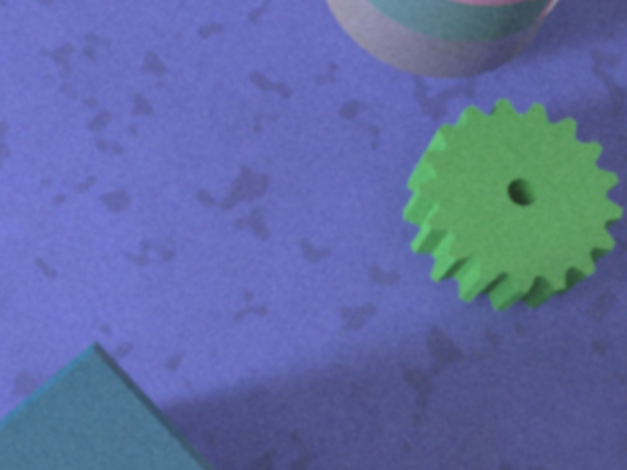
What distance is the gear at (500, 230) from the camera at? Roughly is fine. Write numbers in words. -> Seven inches.
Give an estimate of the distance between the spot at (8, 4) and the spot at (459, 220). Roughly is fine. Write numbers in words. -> Four inches.
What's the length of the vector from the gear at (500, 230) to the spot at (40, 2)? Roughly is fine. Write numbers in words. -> Five inches.
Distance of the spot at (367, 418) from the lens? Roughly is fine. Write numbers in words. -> Seven inches.
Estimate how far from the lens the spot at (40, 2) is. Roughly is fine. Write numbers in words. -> Eight inches.
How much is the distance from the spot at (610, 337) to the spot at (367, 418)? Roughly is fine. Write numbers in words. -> Two inches.
